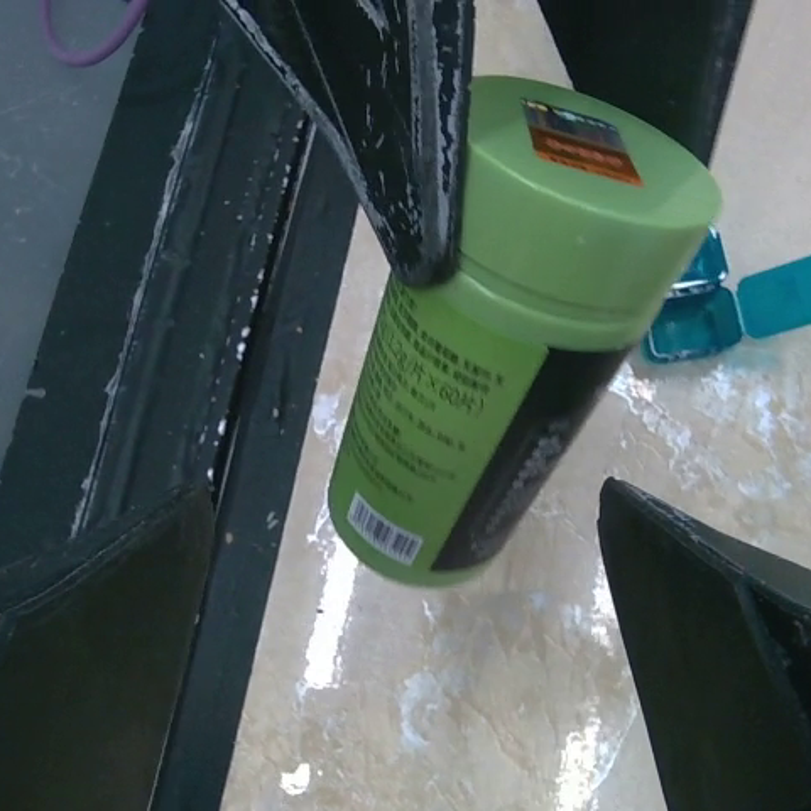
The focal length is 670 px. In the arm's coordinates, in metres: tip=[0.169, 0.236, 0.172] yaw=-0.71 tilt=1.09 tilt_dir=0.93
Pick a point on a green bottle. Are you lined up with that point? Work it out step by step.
Green bottle: at (590, 210)
Where the gripper would land if lowered straight down: (404, 495)
Error right in the image ~ 0.034 m
Error up in the image ~ 0.034 m
Image right, in the arm's axes = (cos(yaw), sin(yaw)) = (cos(-0.71), sin(-0.71)) = (0.758, -0.652)
Image up, in the arm's axes = (-sin(yaw), cos(yaw)) = (0.652, 0.758)
Move = error right * image right + error up * image up = 0.034 * (0.758, -0.652) + 0.034 * (0.652, 0.758) = (0.048, 0.004) m
New position = tip + move = (0.169, 0.236) + (0.048, 0.004) = (0.217, 0.240) m
Distance to move = sqrt(0.048**2 + 0.004**2) = 0.048 m
Lined up (within 0.02 m)? 0.048 >= 0.02, so no
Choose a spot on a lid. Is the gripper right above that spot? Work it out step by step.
Lid: at (789, 296)
Where the gripper would land if lowered straight down: (404, 495)
Error right in the image ~ 0.144 m
Error up in the image ~ 0.092 m
Image right, in the arm's axes = (cos(yaw), sin(yaw)) = (cos(-0.71), sin(-0.71)) = (0.758, -0.652)
Image up, in the arm's axes = (-sin(yaw), cos(yaw)) = (0.652, 0.758)
Move = error right * image right + error up * image up = 0.144 * (0.758, -0.652) + 0.092 * (0.652, 0.758) = (0.169, -0.024) m
New position = tip + move = (0.169, 0.236) + (0.169, -0.024) = (0.338, 0.212) m
Distance to move = sqrt(0.169**2 + (-0.024)**2) = 0.171 m
Lined up (within 0.02 m)? 0.171 >= 0.02, so no
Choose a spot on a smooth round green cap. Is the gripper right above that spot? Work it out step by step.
Smooth round green cap: at (575, 254)
Where the gripper would land if lowered straight down: (404, 495)
Error right in the image ~ 0.033 m
Error up in the image ~ 0.029 m
Image right, in the arm's axes = (cos(yaw), sin(yaw)) = (cos(-0.71), sin(-0.71)) = (0.758, -0.652)
Image up, in the arm's axes = (-sin(yaw), cos(yaw)) = (0.652, 0.758)
Move = error right * image right + error up * image up = 0.033 * (0.758, -0.652) + 0.029 * (0.652, 0.758) = (0.044, 0.000) m
New position = tip + move = (0.169, 0.236) + (0.044, 0.000) = (0.213, 0.236) m
Distance to move = sqrt(0.044**2 + 0.000**2) = 0.044 m
Lined up (within 0.02 m)? 0.044 >= 0.02, so no
